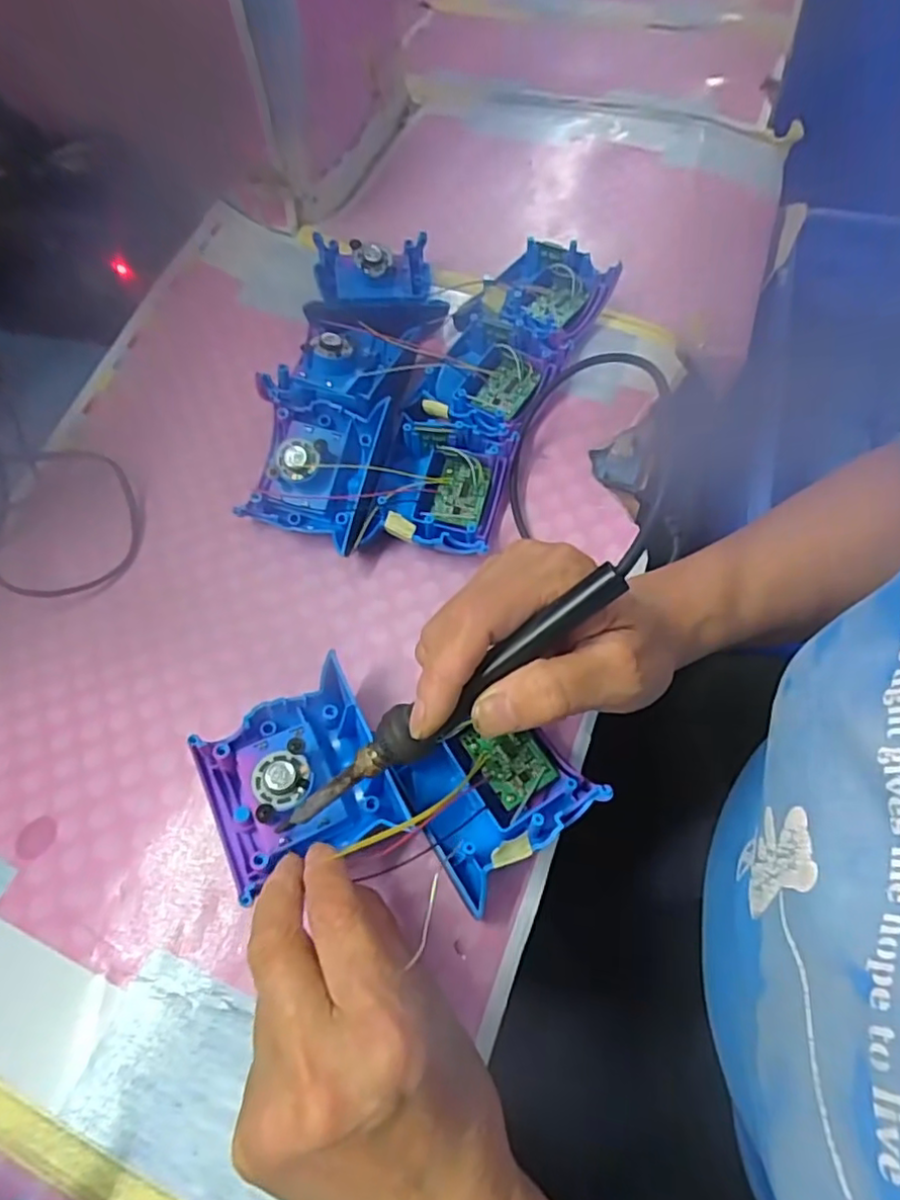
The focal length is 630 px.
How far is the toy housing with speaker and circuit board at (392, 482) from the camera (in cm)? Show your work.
Edges: (238, 509), (499, 507)
True size ≈ 16.1 cm
Size in the image = √((499 − 238)² + (509 − 507)²) = 261 px
Distance from the camera = focal length × true size / size in the image = 630 × 16.1 / 261 = 38.9 cm
